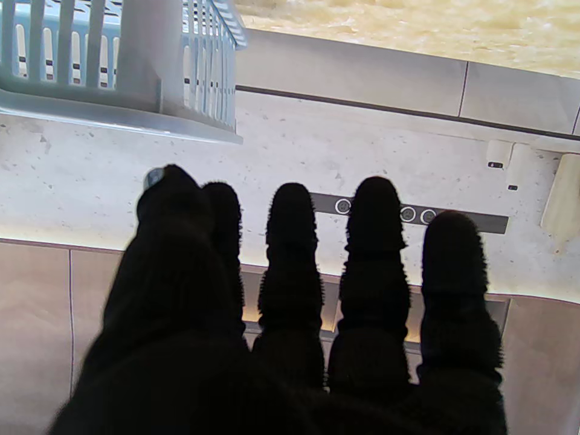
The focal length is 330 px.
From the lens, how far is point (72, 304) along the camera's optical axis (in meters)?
0.702

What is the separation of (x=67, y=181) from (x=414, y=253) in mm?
682

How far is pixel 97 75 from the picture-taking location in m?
0.228

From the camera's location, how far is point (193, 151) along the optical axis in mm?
617

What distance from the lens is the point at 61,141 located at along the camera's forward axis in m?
0.638

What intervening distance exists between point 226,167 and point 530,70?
566 mm

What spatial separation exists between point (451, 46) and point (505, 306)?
0.517 meters

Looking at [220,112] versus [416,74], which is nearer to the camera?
[220,112]

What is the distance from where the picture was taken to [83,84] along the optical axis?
0.749 feet

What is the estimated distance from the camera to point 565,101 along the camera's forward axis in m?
0.567

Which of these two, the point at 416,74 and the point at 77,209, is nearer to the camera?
the point at 416,74

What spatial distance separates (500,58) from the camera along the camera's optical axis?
1.589ft

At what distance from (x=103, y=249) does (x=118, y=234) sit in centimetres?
4.7

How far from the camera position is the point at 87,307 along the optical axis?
70.3 centimetres

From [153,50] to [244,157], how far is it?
1.242 feet

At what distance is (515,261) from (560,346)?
0.718ft

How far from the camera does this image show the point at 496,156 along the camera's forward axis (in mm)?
593

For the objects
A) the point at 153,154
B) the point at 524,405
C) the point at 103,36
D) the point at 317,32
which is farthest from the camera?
the point at 524,405

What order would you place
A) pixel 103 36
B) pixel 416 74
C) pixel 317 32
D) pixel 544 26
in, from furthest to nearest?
pixel 416 74 > pixel 317 32 > pixel 544 26 > pixel 103 36

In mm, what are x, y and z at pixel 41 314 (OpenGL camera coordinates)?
(-520, -204, -709)

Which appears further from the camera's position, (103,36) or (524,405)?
(524,405)

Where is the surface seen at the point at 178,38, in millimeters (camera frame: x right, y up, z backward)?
(-81, 131, -250)

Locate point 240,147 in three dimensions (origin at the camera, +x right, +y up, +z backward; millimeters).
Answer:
(-88, 127, -607)
